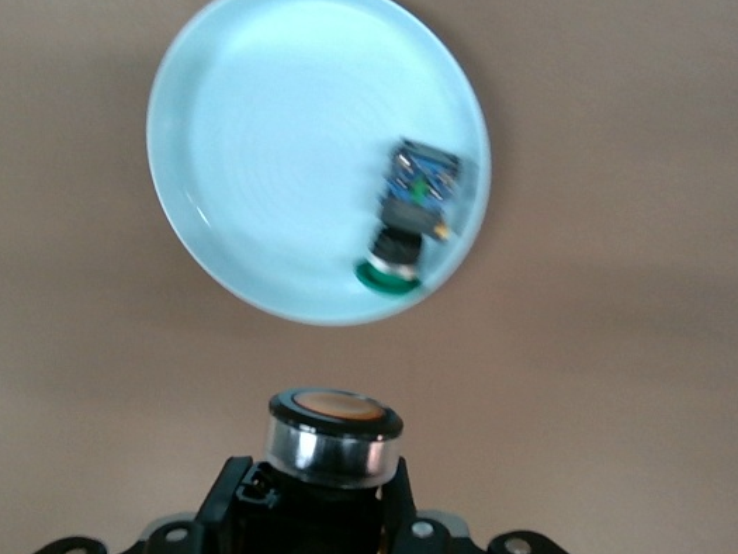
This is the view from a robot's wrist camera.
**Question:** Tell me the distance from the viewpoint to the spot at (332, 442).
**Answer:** 0.13 metres

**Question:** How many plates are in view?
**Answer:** one

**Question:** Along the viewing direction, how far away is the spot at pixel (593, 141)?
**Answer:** 0.28 metres

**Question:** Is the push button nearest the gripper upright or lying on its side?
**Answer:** upright

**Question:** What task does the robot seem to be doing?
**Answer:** moving push-button switches to or from a plate

